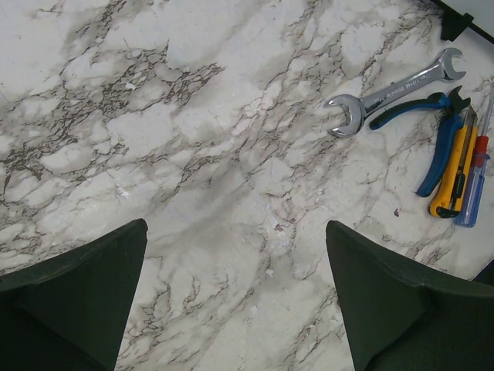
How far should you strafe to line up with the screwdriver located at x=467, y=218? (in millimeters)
277 millimeters right, approximately.
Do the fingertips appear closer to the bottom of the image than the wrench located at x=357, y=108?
Yes.
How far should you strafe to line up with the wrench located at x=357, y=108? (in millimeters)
129 millimeters right, approximately.
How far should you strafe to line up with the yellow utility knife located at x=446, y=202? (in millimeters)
243 millimeters right, approximately.
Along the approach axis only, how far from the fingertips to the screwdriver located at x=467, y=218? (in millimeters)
Approx. 129 millimeters.
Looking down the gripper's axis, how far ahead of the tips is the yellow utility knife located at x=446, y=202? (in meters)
That'd be 0.137 meters.
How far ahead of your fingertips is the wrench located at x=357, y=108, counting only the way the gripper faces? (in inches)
Approximately 8.1 inches.
